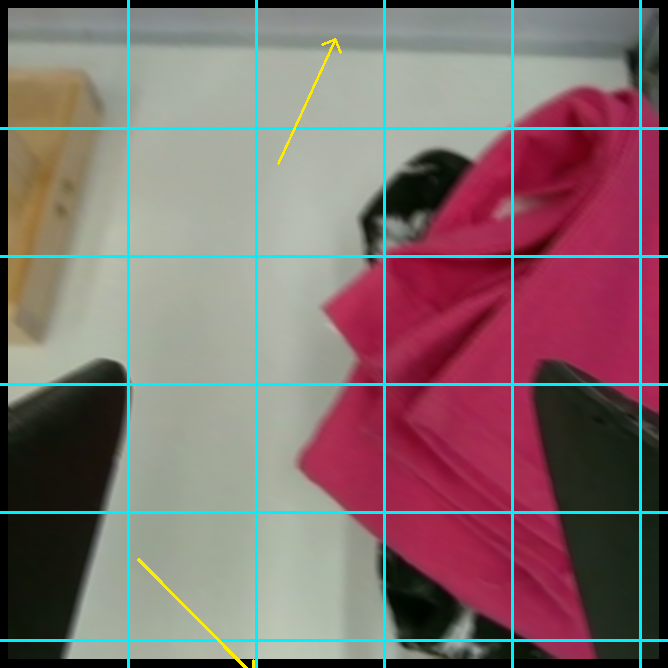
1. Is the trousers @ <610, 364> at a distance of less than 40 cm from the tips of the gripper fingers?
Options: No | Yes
Yes
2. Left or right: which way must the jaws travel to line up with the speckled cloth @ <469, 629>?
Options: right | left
right
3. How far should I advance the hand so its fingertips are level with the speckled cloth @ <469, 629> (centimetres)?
0.5 cm
